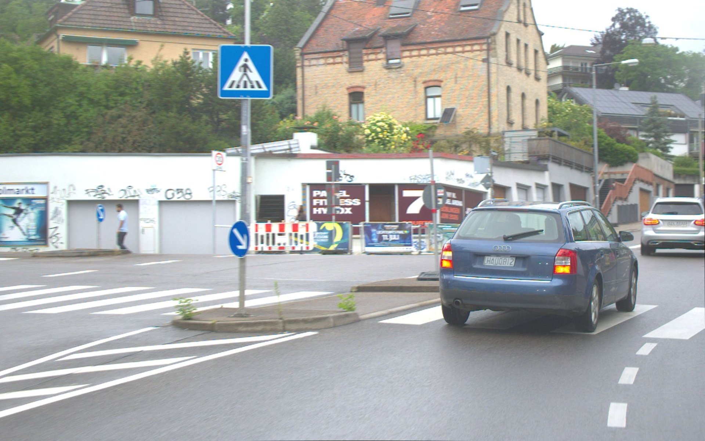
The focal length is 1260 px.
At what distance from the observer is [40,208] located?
138 ft

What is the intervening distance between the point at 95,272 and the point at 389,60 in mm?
49221

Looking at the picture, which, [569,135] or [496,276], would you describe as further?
[569,135]

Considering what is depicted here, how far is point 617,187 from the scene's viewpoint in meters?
76.3

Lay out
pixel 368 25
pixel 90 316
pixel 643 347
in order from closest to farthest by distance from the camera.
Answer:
pixel 643 347
pixel 90 316
pixel 368 25

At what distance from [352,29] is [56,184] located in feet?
116

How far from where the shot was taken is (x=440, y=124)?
6951 cm

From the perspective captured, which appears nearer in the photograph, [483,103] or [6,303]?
[6,303]

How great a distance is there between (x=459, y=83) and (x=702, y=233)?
40582mm

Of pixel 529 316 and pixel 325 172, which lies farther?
pixel 325 172

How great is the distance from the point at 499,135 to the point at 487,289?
55.8 meters

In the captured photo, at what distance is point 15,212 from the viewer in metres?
42.1

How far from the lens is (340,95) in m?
72.4

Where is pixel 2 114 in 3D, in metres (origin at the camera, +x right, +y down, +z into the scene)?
(-13.20, -3.81, 47.77)

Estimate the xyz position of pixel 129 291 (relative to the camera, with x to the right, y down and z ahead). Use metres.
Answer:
(-3.34, 1.14, 19.03)

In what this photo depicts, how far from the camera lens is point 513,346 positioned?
12.9m

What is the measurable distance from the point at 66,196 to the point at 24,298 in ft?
79.8

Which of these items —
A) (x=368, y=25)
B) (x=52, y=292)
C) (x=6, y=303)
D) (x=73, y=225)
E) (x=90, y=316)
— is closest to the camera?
(x=90, y=316)

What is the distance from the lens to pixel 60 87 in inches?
1887

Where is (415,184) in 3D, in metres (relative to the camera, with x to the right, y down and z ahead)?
(2.30, -1.09, 44.19)

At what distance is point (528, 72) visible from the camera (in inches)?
2824

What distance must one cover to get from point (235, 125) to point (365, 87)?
2295 centimetres

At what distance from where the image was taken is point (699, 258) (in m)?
29.6
